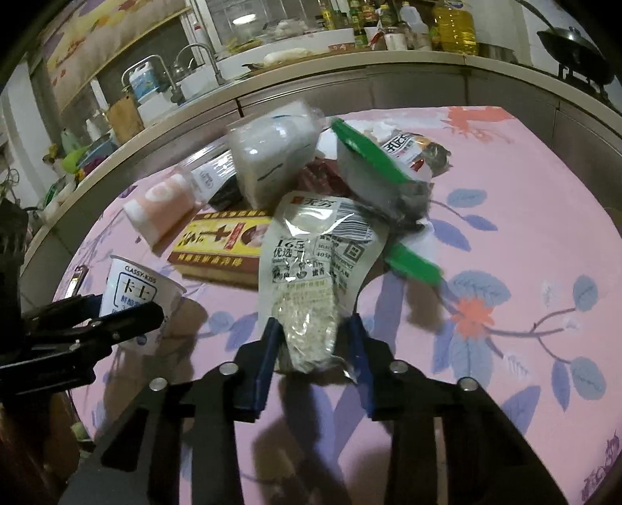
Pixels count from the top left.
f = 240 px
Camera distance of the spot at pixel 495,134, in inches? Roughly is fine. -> That's 9 in.
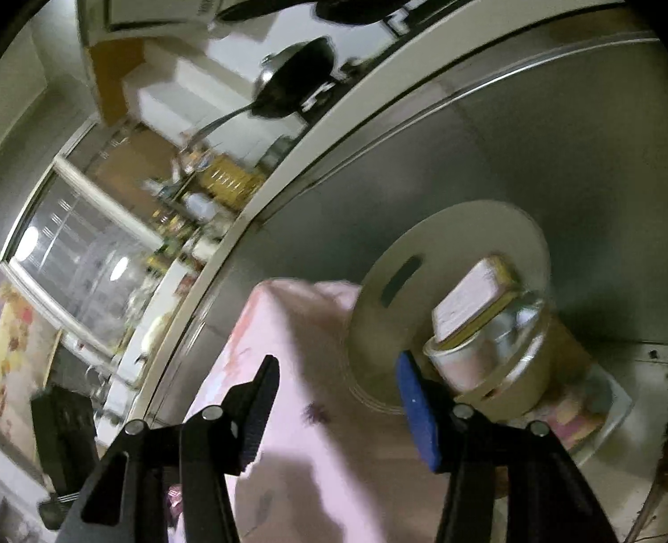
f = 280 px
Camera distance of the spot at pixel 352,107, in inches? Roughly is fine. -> That's 12 in.
